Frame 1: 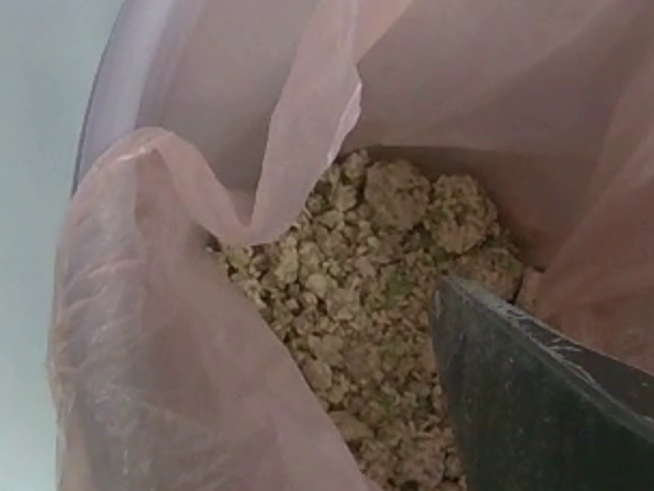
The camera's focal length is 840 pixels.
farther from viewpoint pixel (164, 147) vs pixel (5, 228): pixel (5, 228)
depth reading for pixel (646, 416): 4 in
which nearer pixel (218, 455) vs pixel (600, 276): pixel (218, 455)
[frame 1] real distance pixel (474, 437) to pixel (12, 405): 10 in
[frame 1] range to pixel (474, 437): 5 in
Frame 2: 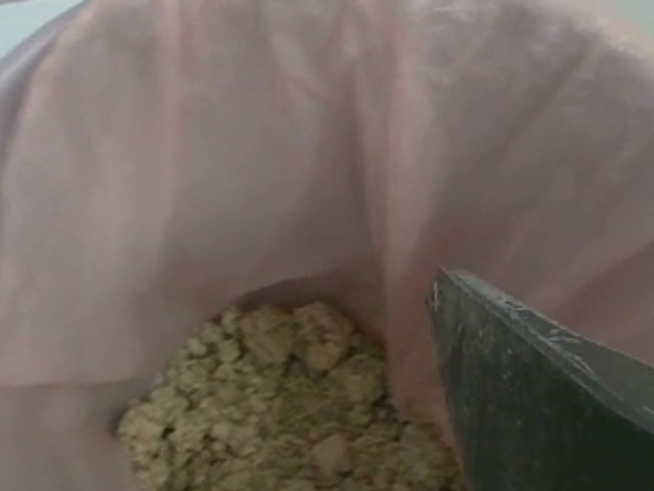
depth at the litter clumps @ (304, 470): 14 in
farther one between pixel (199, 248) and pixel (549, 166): pixel (199, 248)
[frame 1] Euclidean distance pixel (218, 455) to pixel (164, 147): 2 in
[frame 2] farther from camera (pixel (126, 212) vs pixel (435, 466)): pixel (435, 466)
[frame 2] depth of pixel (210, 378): 16 in
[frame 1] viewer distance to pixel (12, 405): 13 in
